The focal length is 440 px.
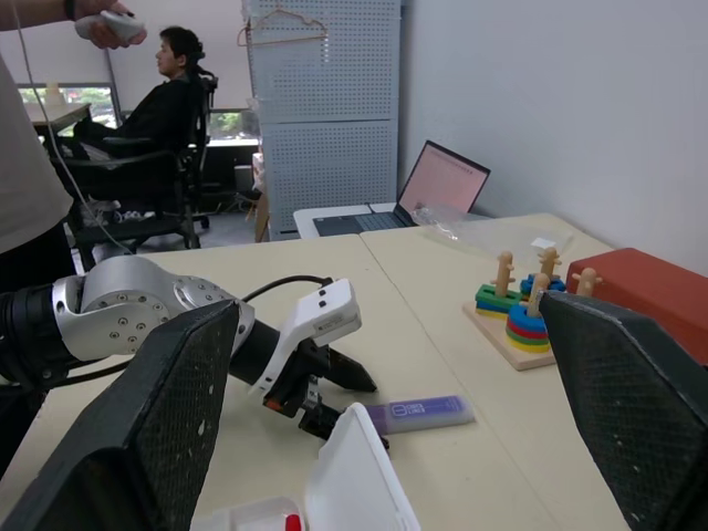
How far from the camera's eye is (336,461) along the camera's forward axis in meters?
0.283

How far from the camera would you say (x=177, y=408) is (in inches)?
2.66

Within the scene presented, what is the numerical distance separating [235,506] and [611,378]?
0.309 m

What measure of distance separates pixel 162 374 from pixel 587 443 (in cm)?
7.8

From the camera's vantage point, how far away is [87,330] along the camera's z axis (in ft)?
0.926

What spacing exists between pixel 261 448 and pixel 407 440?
0.400ft

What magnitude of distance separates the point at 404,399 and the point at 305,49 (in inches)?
41.73

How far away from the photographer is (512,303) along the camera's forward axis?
0.511m

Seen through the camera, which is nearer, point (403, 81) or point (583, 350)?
point (583, 350)

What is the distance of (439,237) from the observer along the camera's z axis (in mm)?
753

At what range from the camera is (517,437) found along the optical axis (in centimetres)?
37.4

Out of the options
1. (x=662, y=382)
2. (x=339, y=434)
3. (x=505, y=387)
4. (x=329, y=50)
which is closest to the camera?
(x=662, y=382)

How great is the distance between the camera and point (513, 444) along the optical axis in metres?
0.366

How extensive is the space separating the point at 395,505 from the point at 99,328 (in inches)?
8.44

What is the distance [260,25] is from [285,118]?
0.789 feet

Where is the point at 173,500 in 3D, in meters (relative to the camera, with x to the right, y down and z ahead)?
(-0.026, 0.036, 0.065)

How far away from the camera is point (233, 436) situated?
14.40 inches

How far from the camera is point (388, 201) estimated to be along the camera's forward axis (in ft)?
4.621

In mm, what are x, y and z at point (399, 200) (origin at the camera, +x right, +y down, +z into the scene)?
(146, -182, 1239)

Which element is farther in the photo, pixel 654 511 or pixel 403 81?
pixel 403 81

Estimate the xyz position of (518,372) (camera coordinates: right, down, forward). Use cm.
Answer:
(17.7, 11.2, 45.2)

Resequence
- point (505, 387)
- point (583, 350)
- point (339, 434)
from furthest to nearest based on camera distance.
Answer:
point (505, 387)
point (339, 434)
point (583, 350)

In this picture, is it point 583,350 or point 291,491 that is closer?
point 583,350
